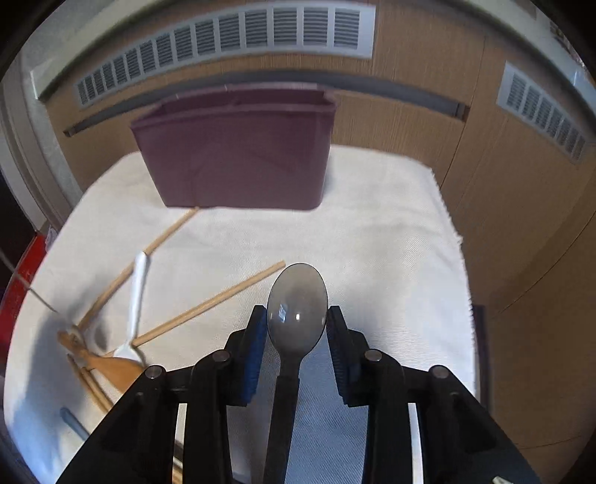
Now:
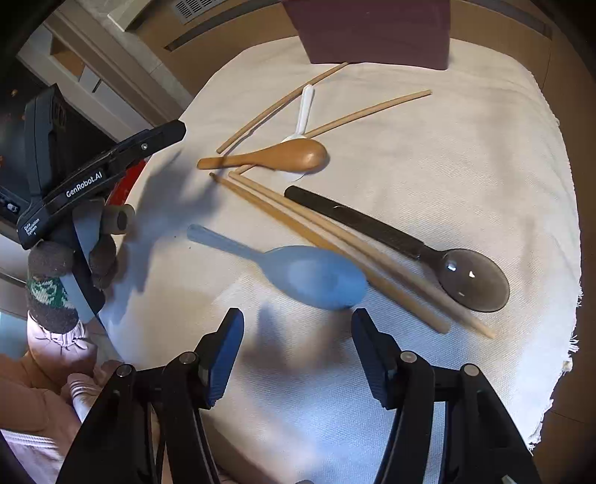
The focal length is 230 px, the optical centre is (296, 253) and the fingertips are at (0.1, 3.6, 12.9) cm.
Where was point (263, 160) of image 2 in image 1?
[102, 371]
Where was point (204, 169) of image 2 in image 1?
[64, 346]
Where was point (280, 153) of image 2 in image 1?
[113, 372]
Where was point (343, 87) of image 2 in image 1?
[182, 261]
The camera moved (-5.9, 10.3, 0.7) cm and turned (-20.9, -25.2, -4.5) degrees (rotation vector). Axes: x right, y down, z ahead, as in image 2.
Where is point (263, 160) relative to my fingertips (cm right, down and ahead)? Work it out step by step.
In image 1: (102, 371)
Lens distortion: too large to triangulate
Depth ~ 18.1 cm
Right of the camera ~ -2.8 cm
Down from the camera ~ -7.8 cm
Offset = (right, down, depth) - fingertips = (-2.8, -7.8, 18.1) - (0.1, 3.6, 12.9) = (-2.9, -11.4, 5.2) cm
Between the fingers? no
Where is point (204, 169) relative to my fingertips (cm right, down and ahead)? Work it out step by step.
In image 1: (64, 346)
Lens distortion: too large to triangulate
Depth ~ 22.0 cm
Right of the camera ~ -9.9 cm
Down from the camera ~ -8.9 cm
Offset = (right, down, depth) - fingertips = (-9.9, -8.9, 22.0) - (0.1, 3.6, 12.9) = (-10.0, -12.5, 9.1) cm
Between the fingers? no
